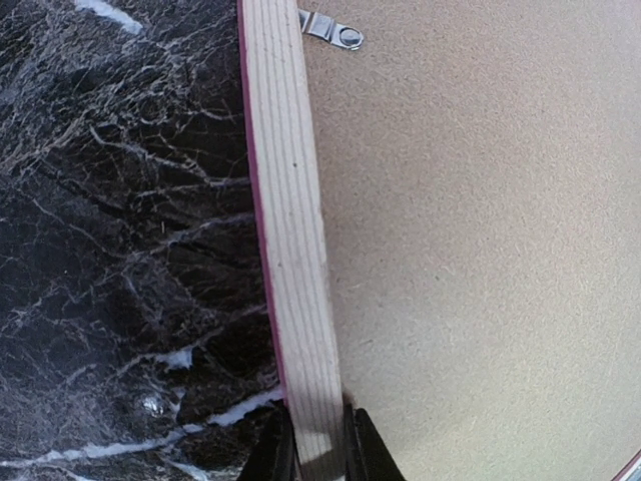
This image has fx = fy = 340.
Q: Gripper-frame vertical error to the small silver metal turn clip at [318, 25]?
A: It's 4.3 in up.
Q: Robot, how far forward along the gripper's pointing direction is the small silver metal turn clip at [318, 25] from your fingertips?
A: It's 1.8 in.
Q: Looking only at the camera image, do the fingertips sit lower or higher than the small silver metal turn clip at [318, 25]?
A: The fingertips are lower in the camera image.
